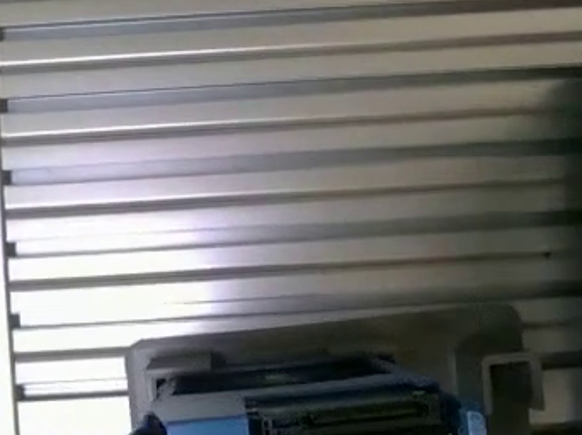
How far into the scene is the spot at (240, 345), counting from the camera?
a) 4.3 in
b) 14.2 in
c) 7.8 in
b) 14.2 in

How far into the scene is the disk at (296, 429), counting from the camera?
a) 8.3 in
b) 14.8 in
a) 8.3 in

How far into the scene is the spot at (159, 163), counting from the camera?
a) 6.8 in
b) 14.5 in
b) 14.5 in

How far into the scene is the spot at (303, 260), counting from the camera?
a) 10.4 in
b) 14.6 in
b) 14.6 in

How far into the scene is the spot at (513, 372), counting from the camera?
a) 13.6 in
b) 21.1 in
a) 13.6 in

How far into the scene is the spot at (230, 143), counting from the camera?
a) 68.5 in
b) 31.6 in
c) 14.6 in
c) 14.6 in

